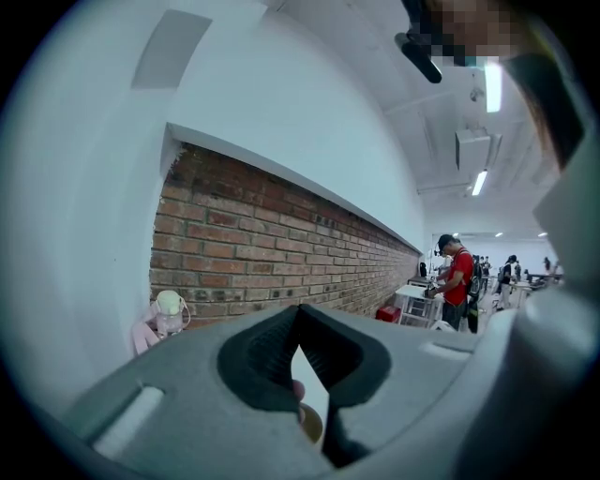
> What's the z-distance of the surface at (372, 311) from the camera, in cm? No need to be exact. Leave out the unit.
136
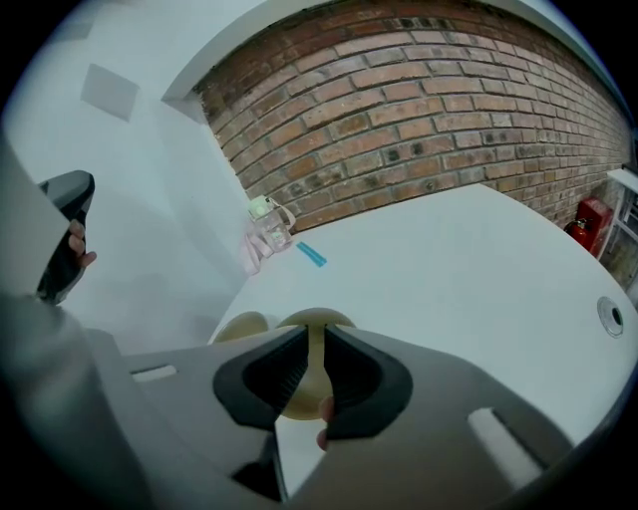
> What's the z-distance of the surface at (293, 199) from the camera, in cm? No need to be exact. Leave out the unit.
50
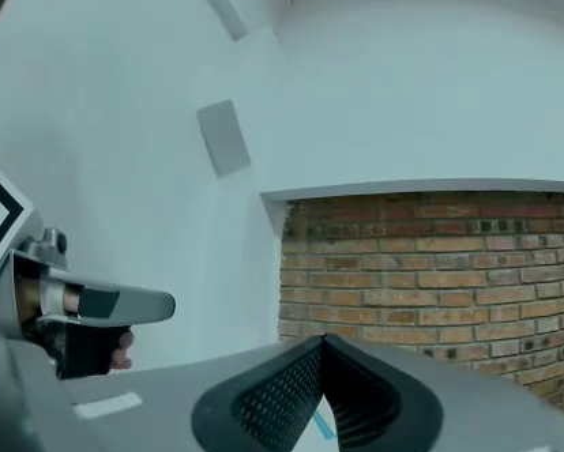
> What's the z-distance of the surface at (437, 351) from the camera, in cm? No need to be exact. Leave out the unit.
44
